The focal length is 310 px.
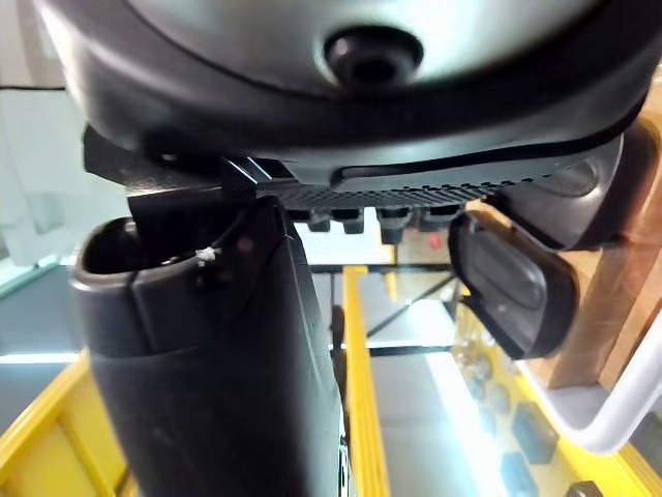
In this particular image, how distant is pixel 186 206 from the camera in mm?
61

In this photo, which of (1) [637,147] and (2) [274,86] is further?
(1) [637,147]

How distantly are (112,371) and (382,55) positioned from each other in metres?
0.062

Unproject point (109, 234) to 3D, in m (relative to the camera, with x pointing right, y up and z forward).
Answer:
(-0.044, 0.004, 0.060)

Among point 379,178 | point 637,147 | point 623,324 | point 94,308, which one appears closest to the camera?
point 94,308

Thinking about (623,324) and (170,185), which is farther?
(623,324)

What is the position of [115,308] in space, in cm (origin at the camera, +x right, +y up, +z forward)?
(-3.2, -0.8, 4.5)

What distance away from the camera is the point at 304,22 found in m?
0.042

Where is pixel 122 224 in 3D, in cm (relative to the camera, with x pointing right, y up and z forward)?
(-4.4, 0.6, 6.4)

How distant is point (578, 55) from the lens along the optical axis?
4.6 centimetres

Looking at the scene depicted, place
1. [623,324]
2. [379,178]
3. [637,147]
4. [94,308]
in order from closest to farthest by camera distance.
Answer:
[94,308] → [379,178] → [637,147] → [623,324]

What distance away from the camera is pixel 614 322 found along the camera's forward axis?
0.368 meters

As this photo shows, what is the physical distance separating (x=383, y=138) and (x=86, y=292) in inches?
2.03

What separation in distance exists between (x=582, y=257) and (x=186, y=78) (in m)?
0.419

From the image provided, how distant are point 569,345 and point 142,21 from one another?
503mm

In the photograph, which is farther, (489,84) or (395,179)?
(395,179)

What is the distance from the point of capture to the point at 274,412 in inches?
2.42

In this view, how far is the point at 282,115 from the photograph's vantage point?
51mm

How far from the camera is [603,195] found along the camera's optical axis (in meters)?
0.298

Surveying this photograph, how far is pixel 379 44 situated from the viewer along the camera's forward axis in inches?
1.70

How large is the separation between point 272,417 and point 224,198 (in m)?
0.044

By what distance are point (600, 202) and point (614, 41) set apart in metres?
0.337

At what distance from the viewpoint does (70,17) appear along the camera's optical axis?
49 mm
